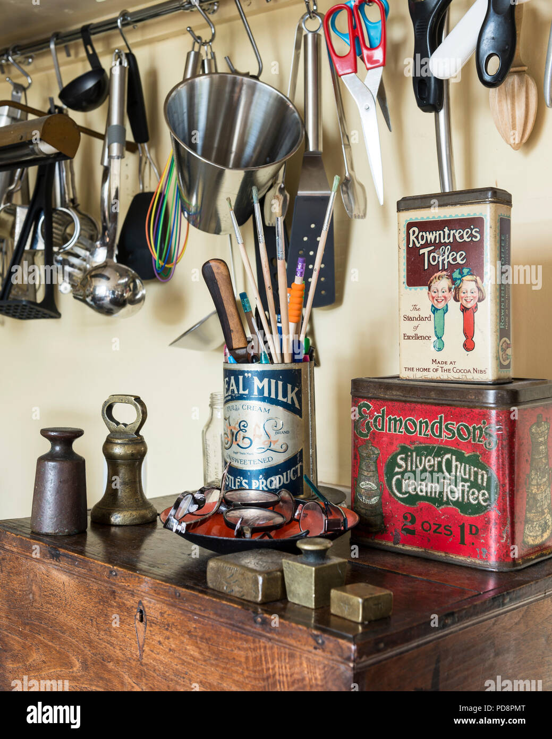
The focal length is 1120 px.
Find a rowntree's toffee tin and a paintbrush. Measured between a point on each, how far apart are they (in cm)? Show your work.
Rowntree's toffee tin: pixel (456, 287), depth ~ 88.9 cm
Paintbrush: pixel (265, 273), depth ~ 99.0 cm
Gap in the image plane ~ 15.4 cm
Depth gap = 99.0 - 88.9 = 10.1 cm
Distance = sqrt(gap in the image plane**2 + depth gap**2) = sqrt(15.4**2 + 10.1**2) = 18.4 cm
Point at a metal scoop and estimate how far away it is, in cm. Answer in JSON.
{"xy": [111, 275], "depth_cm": 127.5}
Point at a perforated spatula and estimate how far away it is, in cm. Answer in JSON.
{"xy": [312, 184], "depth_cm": 112.8}
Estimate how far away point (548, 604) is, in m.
0.846
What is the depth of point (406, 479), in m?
0.893
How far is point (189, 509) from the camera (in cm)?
89.7
